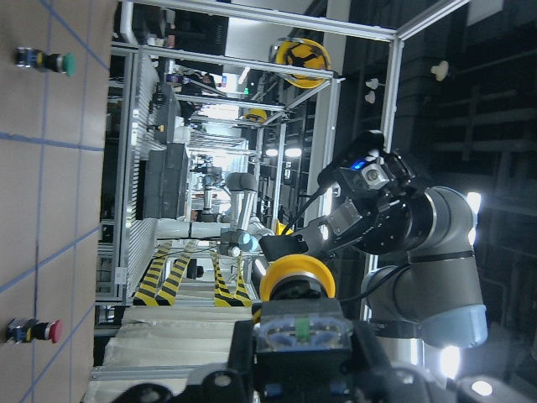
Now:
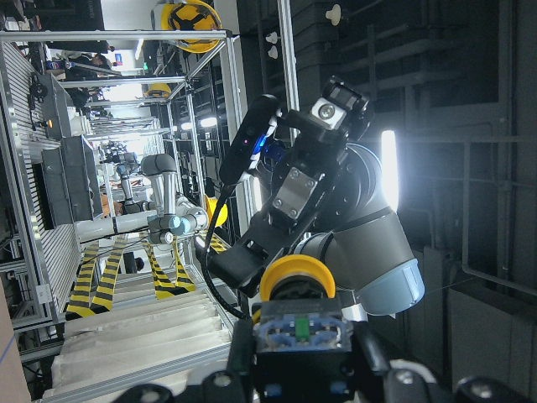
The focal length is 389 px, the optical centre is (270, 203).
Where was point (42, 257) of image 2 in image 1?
[127, 243]
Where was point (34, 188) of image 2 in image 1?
[136, 181]
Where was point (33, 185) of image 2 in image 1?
[136, 179]
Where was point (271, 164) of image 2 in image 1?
moved
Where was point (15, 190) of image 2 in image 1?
[121, 179]
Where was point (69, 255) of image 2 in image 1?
[146, 247]
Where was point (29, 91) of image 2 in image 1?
[152, 98]
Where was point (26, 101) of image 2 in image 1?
[148, 105]
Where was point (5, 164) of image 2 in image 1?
[119, 156]
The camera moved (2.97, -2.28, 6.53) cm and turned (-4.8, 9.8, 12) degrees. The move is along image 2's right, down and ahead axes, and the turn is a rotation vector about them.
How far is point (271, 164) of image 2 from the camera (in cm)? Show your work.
In image 1: it moved, so can't triangulate
Depth by eye ≈ 34.1 cm
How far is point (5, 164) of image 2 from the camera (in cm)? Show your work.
In image 1: (119, 156)
Lens distortion: small
Without the rotation = (119, 156) rotated by (4.8, -9.8, -12) degrees = (23, 160)
Disparity in x = 23 − 5 = 18 px
Pixels from centre = 23 − 270 = -247 px
Depth = (focal length × move right − pixels from centre × move ahead) ÷ disparity = (389 × 2.97 − (-247) × 6.53) ÷ 18 = (1155.33 − (-1612.91)) ÷ 18 = 2768.24 ÷ 18 = 153.8 cm
